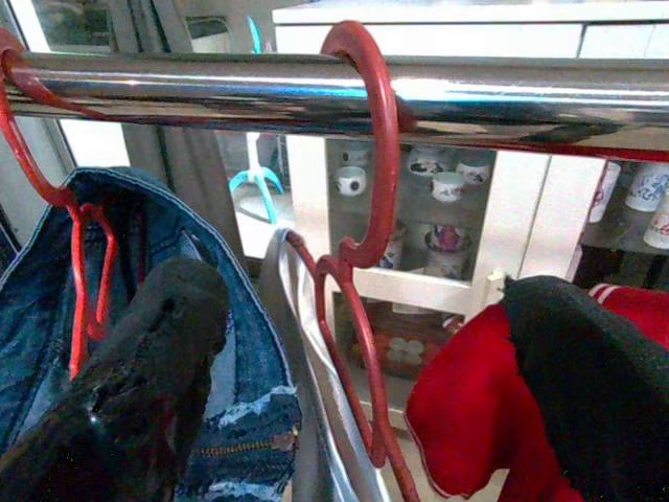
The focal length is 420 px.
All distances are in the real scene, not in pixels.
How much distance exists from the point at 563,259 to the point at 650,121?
0.58 metres

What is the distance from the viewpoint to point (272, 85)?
125 millimetres

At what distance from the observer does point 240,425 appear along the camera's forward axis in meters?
0.18

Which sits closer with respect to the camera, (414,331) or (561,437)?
(561,437)

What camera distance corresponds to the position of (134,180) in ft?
0.69

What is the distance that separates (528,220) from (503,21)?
0.843 ft

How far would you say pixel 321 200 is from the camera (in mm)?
701

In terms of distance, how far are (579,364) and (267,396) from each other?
0.14 meters

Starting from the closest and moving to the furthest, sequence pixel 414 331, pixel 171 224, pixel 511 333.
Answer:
1. pixel 511 333
2. pixel 171 224
3. pixel 414 331

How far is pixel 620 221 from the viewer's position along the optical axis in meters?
0.63

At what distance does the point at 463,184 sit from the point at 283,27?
1.200 ft

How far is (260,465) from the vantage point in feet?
0.59

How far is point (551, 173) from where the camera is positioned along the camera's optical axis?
1.777 feet

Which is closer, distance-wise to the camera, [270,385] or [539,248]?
[270,385]

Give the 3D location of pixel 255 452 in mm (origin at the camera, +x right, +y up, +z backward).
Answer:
(-34, -88, -180)

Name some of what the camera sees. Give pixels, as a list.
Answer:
- red plastic hanger [386, 157]

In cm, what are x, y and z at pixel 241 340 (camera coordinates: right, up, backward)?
(-4.4, -4.4, -19.9)

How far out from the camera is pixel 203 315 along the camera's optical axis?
8.2 cm
